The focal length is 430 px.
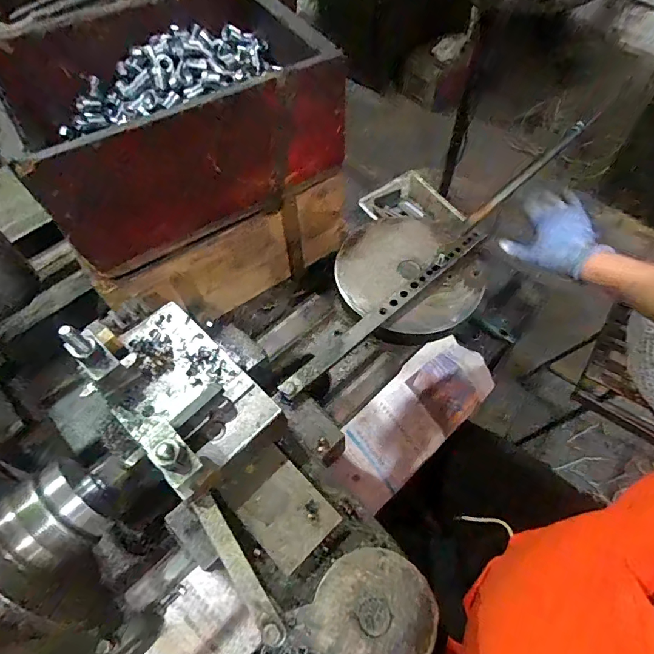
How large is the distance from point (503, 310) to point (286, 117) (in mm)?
427

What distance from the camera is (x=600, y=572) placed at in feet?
0.83

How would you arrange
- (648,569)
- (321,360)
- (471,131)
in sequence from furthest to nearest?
(471,131)
(321,360)
(648,569)

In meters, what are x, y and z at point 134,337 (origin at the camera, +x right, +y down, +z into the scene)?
(-0.193, 0.012, 0.447)

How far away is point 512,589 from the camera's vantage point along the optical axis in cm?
33.8

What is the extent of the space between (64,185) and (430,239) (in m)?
0.42

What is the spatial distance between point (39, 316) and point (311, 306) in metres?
0.46

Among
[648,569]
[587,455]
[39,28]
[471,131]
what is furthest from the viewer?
[471,131]

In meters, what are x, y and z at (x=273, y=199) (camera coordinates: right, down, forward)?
(-0.068, -0.167, 0.579)

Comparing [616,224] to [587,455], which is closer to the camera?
[587,455]

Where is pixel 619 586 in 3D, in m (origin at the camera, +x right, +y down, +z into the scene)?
(0.169, 0.149, 0.228)

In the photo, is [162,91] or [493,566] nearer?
[493,566]

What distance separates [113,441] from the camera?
44.4 cm

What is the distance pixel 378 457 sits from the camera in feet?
1.80

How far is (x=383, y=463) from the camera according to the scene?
54.7 cm

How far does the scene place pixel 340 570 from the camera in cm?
35.3

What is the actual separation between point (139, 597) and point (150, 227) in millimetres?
382

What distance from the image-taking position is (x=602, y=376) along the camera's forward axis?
0.69 meters

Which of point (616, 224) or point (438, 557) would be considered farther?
point (616, 224)

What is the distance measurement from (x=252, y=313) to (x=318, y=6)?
2.35 metres

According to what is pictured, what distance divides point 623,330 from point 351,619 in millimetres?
660

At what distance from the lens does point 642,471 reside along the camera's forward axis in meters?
1.21

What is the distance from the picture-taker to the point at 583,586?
0.26 m
